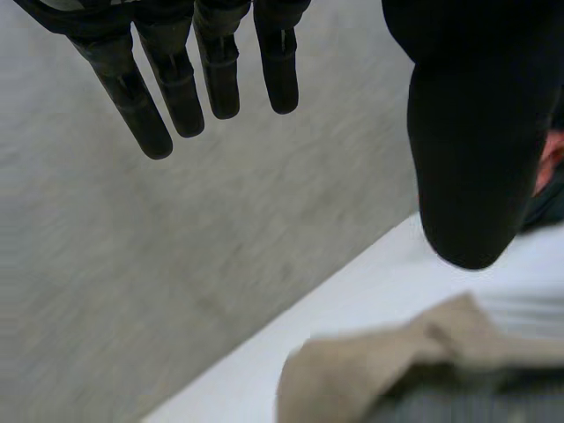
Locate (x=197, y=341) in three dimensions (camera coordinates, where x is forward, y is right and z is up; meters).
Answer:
(0.653, -0.161, -0.241)

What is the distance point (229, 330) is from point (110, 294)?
0.23 metres

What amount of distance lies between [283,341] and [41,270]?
41.4 cm

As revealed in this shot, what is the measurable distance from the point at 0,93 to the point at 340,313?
2.214 feet

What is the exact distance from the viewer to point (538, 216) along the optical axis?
19.79 inches

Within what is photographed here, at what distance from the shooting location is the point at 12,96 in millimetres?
574

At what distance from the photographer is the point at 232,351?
26.78 inches

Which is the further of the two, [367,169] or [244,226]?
[367,169]

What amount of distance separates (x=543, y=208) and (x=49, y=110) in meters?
0.81

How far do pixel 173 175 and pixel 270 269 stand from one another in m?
0.28

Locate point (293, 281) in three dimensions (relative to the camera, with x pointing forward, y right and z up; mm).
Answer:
(767, 22, -149)

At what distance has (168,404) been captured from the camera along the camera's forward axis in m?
0.60

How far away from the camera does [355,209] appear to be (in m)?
0.89

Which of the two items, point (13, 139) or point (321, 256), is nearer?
point (13, 139)

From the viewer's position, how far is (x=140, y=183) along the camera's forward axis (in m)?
0.65

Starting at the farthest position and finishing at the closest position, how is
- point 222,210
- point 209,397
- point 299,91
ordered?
point 299,91
point 222,210
point 209,397

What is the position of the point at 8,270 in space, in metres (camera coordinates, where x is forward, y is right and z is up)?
(0.535, -0.428, -0.088)

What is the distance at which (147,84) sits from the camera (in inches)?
26.85

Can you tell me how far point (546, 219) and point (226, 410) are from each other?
539 mm

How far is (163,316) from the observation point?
0.63 meters

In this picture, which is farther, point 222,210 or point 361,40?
point 361,40

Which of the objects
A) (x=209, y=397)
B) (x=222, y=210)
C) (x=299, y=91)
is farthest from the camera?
(x=299, y=91)

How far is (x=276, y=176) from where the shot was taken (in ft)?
2.59
